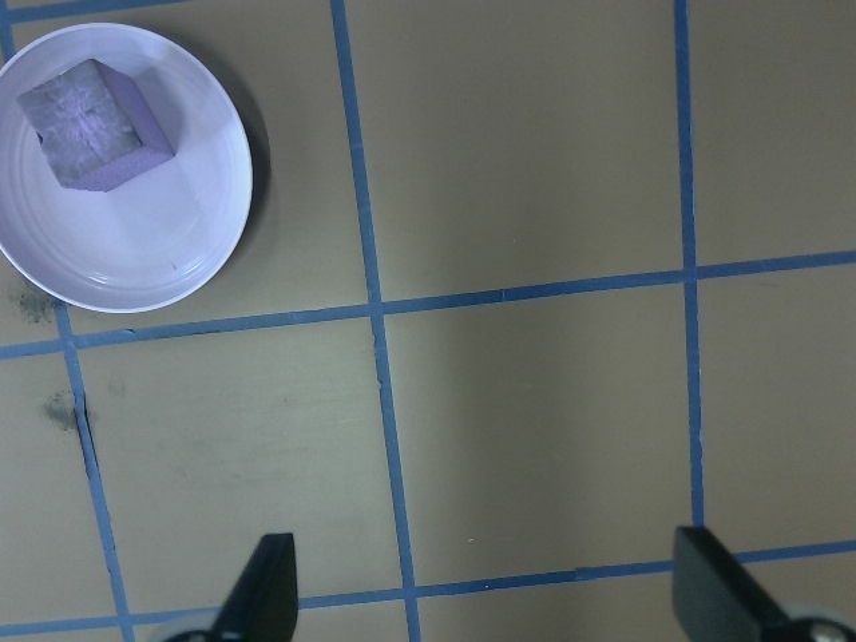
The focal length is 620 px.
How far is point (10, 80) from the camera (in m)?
0.429
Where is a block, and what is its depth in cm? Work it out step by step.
Location: (90, 117)
Edges: (44, 154), (145, 100)
Size in the image = √((145 − 44)² + (154 − 100)²) = 115 px
True size ≈ 7.6 cm
Depth = focal length × true size / size in the image = 620 × 7.6 / 115 = 41.0 cm
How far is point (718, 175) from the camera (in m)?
0.461
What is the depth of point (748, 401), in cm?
48.9
